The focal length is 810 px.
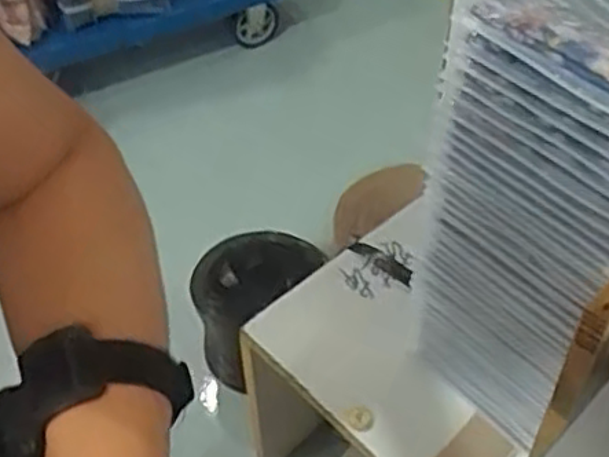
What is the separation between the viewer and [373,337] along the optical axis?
0.866 m

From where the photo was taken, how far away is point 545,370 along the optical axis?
2.274 feet

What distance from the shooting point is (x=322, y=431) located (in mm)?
1147

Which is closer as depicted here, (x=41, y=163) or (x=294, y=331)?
(x=41, y=163)

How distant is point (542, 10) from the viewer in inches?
21.58

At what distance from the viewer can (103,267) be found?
378mm

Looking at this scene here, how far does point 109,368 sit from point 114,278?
58 mm

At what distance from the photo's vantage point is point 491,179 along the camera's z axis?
60.9 cm

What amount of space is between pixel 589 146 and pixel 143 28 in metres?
1.128

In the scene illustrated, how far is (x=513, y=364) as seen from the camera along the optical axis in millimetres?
719

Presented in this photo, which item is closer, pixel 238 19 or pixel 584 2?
pixel 584 2

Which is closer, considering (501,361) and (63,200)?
(63,200)

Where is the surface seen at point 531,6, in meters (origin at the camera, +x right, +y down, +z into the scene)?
(0.156, -0.152, 0.547)

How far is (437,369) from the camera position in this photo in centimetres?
82.0

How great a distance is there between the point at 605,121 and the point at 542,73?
0.054 meters

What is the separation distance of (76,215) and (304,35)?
134.9 cm

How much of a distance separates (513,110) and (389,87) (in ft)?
3.207

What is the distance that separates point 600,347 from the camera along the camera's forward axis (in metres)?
0.446

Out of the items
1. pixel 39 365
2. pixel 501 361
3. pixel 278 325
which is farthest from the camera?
pixel 278 325

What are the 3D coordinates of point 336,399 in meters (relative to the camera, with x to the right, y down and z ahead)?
(0.032, 0.170, 0.806)

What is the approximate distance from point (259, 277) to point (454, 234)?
0.484m

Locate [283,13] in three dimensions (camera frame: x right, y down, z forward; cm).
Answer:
(-4.2, -44.1, 165.7)

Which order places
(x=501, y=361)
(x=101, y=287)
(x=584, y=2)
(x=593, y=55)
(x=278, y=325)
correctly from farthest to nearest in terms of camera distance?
1. (x=278, y=325)
2. (x=501, y=361)
3. (x=584, y=2)
4. (x=593, y=55)
5. (x=101, y=287)
